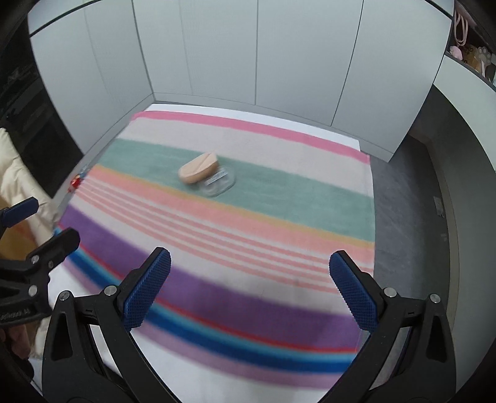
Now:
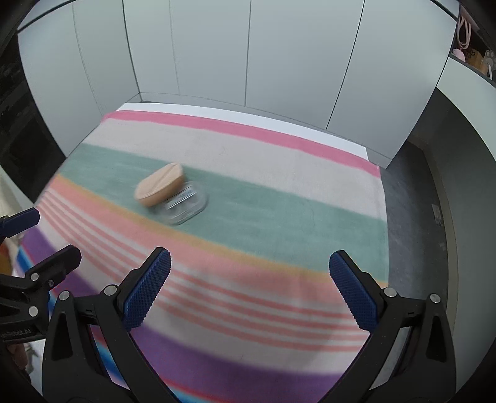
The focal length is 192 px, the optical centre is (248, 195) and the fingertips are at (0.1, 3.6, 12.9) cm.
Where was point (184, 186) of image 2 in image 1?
[218, 169]
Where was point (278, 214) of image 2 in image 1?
[288, 188]
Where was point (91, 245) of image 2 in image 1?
[137, 216]
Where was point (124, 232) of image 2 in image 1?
[169, 204]
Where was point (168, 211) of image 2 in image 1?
[207, 187]
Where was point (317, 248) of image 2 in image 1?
[316, 213]
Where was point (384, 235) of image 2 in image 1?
[370, 207]
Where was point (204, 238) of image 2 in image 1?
[233, 205]
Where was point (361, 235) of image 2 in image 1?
[350, 205]
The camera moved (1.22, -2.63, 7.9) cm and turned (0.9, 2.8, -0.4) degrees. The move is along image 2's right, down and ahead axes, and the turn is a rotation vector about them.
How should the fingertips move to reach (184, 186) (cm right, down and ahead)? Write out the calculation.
Match in image 1: (218, 169)
Lens distortion: too large to triangulate
Depth ≈ 19.8 cm
Right of the camera ≈ -7.0 cm
Down from the camera ≈ -0.9 cm
From the fingertips = (right, down, depth) − fingertips = (-7.0, -0.9, 19.8) − (0.1, 3.6, 12.9) = (-7.1, -4.5, 6.9) cm
Is that point where the fingertips would close? no
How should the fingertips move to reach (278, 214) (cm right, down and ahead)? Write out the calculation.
Match in image 1: (288, 188)
Lens distortion: small
Without the rotation = (288, 188) rotated by (-0.9, -2.8, 0.4) degrees = (278, 191)
Parallax in y = 191 − 214 = -23 px
Pixels from centre = 191 − 195 = -4 px
Depth = (focal length × move down − pixels from centre × move ahead) / parallax = (192 × (-2.63) − (-4) × 7.9) / (-23) = (-504.96 − (-31.6)) / (-23) = -473.36 / (-23) = 20.6 cm
Right of the camera = (x − centre x) × depth / focal length = (278 − 248) × 20.6 / 192 = 3.2 cm
Down from the camera = (y − centre y) × depth / focal length = (214 − 195) × 20.6 / 192 = 2.0 cm
From the fingertips = (right, down, depth) − fingertips = (3.2, 2.0, 20.6) − (0.1, 3.6, 12.9) = (3.1, -1.6, 7.7) cm
Is that point where the fingertips would close? no
